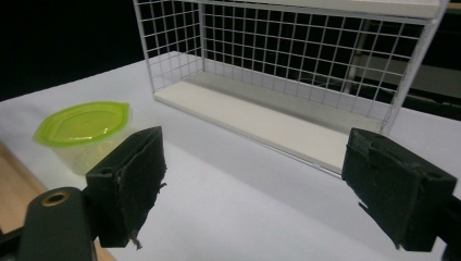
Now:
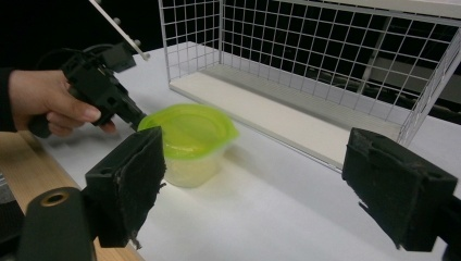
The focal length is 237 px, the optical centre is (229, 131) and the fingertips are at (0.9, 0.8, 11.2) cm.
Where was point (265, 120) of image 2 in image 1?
[251, 124]
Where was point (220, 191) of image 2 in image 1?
[211, 196]
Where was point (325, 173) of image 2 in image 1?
[312, 174]
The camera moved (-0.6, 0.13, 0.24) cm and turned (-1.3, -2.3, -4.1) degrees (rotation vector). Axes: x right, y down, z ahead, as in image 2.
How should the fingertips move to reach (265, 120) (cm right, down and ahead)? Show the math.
Match in image 1: (251, 124)
Lens distortion: small
Without the rotation = (251, 124) rotated by (1.3, 2.3, 4.1) degrees = (261, 121)
Shift in x = 261 - 265 = -4 px, too small to triangulate
Depth by eye: about 37.5 cm
Right of the camera = (x - centre x) * depth / focal length = (265 - 229) * 37.5 / 237 = 5.7 cm
Down from the camera = (y - centre y) * depth / focal length = (120 - 131) * 37.5 / 237 = -1.7 cm
Offset = (right, down, depth) - fingertips = (5.7, -1.7, 37.5) - (0.9, 0.8, 11.2) = (4.8, -2.5, 26.3) cm
Between the fingers? no
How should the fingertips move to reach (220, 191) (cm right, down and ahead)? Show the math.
Match in image 1: (211, 196)
Lens distortion: small
Without the rotation = (211, 196) rotated by (1.3, 2.3, 4.1) degrees = (216, 189)
Shift in x = 216 - 220 = -4 px, too small to triangulate
Depth by eye: about 27.2 cm
Right of the camera = (x - centre x) * depth / focal length = (220 - 229) * 27.2 / 237 = -1.0 cm
Down from the camera = (y - centre y) * depth / focal length = (191 - 131) * 27.2 / 237 = 6.9 cm
Offset = (right, down, depth) - fingertips = (-1.0, 6.9, 27.2) - (0.9, 0.8, 11.2) = (-1.9, 6.1, 16.0) cm
Between the fingers? no
